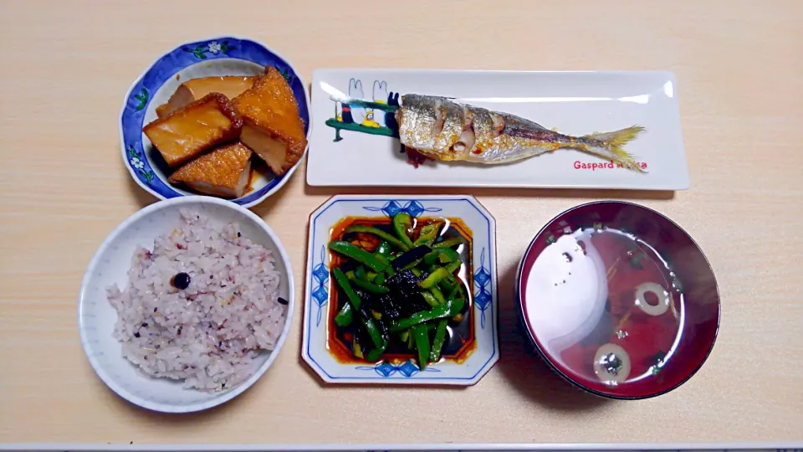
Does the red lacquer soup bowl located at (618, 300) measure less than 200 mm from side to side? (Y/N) Y
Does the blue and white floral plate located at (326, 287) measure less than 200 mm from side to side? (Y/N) Y
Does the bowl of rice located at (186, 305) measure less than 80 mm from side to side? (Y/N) N
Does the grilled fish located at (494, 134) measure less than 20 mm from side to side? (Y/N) N
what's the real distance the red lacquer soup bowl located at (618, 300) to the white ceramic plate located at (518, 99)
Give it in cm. 15.7 cm
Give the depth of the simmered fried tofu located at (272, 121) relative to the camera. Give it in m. 0.324 m
